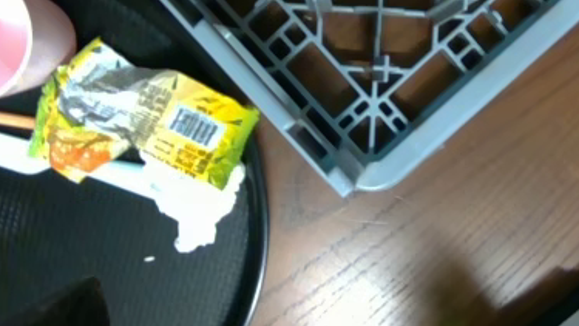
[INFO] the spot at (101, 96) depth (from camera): 32.0 centimeters.
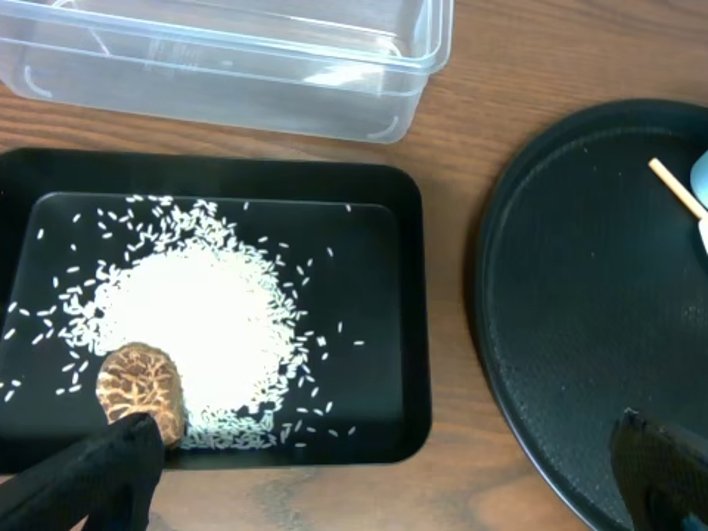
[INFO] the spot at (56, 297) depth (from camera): 31.4 centimeters.
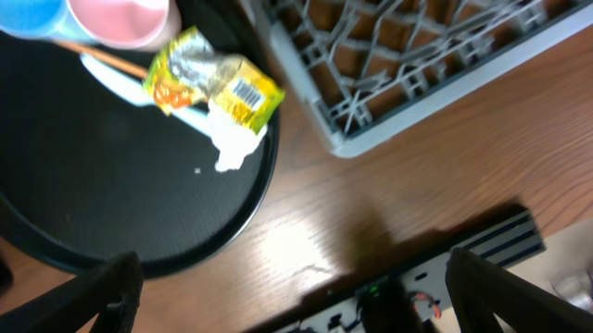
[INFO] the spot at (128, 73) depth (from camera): 32.1 centimeters.
